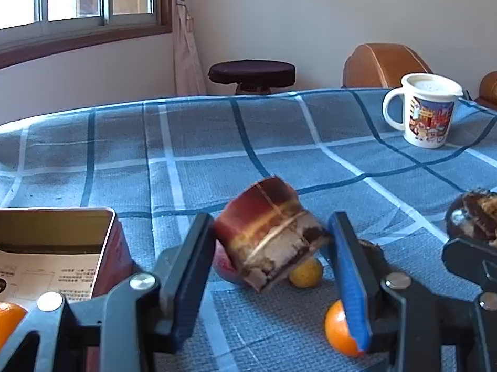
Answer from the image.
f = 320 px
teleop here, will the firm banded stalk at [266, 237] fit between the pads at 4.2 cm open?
Yes
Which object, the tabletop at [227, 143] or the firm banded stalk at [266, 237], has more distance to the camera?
The tabletop
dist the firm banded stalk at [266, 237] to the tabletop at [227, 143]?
Around 33.3 cm
